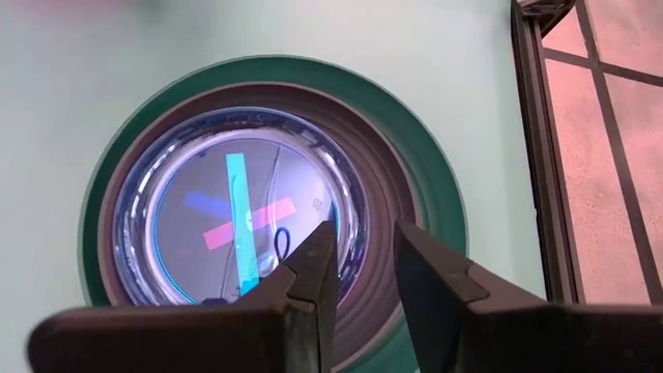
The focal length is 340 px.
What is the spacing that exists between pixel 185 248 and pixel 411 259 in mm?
176

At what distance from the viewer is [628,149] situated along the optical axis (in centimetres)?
161.7

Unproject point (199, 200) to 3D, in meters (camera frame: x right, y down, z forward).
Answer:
(-0.088, 0.009, 0.229)

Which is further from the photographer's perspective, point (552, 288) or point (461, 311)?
point (552, 288)

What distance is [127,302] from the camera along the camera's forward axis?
0.637ft

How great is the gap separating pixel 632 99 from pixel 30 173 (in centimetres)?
240.7

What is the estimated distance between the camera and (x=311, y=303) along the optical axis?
0.060 metres

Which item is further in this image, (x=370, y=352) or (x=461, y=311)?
(x=370, y=352)

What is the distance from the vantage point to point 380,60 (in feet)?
1.097

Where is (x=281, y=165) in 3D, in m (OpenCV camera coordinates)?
(-0.035, -0.016, 0.246)

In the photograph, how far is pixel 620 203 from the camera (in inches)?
58.43

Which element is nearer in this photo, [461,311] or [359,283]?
[461,311]

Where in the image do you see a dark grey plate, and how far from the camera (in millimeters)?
(378,197), 242 millimeters

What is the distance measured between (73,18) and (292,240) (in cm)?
27.2

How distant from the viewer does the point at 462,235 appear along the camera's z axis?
0.812 ft

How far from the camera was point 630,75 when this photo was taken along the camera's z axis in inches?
71.95

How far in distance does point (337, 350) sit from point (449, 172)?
15.4 centimetres

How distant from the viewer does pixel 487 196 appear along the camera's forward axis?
0.304 metres
